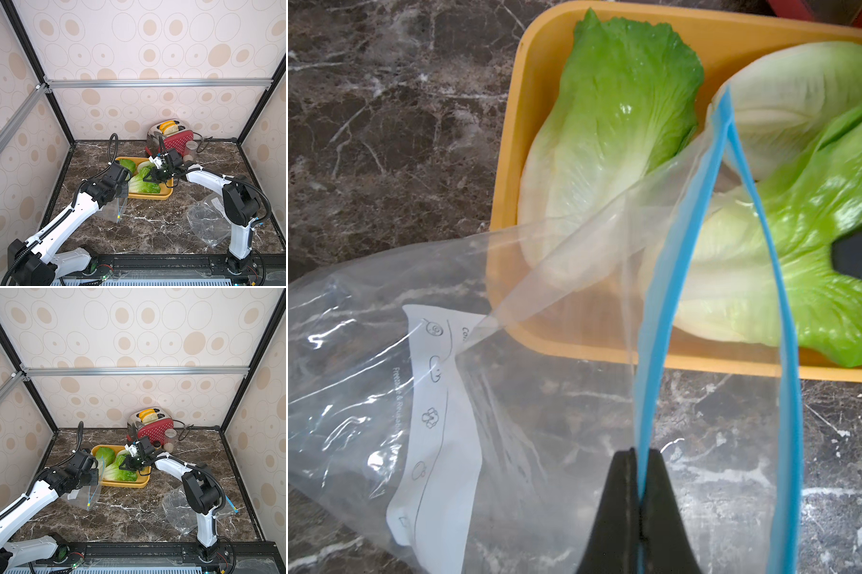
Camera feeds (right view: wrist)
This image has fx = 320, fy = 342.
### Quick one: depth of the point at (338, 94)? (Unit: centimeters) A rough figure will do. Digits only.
35

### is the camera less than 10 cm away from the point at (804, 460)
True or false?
false

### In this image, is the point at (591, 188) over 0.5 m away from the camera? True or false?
false

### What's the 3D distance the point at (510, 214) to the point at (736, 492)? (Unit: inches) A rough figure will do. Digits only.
11

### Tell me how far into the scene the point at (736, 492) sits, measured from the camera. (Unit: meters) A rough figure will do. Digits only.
0.24

